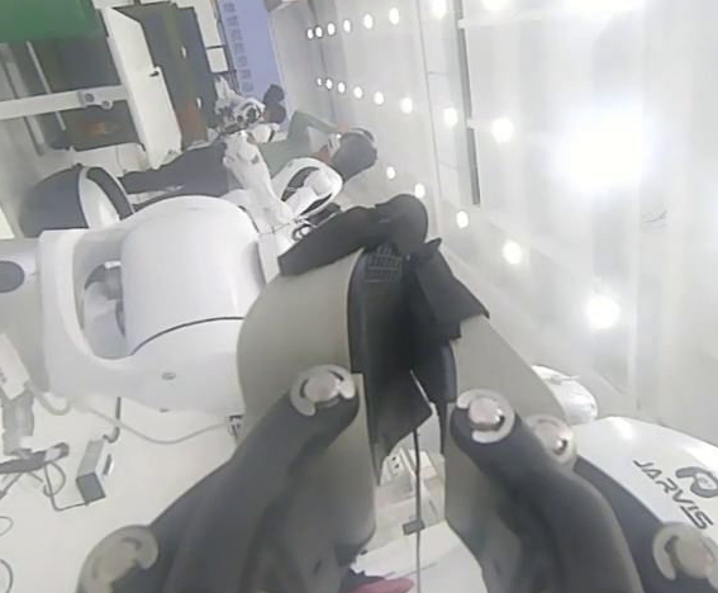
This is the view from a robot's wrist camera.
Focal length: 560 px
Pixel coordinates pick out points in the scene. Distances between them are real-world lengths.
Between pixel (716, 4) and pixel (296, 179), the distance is 3.3 m.
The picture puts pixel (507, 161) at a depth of 6.3 m.
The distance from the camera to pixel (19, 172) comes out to 2.6 m.
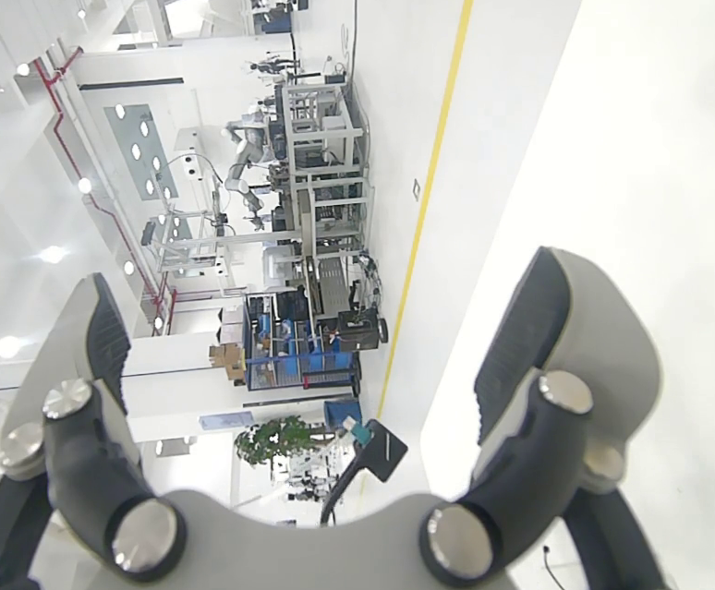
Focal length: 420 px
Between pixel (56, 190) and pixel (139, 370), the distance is 3.1 m.
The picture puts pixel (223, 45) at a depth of 6.4 m.
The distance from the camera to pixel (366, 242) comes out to 4.7 m.
